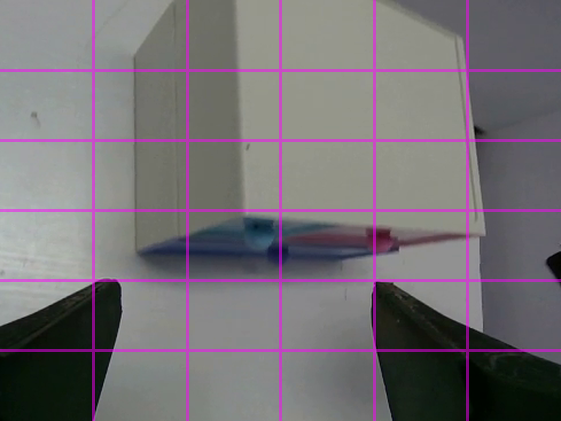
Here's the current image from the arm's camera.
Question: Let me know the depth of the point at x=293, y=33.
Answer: 275 mm

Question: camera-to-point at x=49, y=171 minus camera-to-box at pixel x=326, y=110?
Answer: 43 mm

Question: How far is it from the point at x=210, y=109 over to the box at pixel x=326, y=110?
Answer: 70 mm

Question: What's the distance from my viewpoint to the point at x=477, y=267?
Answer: 648 mm

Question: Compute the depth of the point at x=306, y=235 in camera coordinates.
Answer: 314 mm

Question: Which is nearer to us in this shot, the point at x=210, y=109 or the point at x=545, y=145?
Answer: the point at x=210, y=109

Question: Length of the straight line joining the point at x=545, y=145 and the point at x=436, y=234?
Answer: 449 mm

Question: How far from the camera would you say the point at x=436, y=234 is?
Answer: 338 mm

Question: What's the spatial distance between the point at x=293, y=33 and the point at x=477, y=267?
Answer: 499 mm

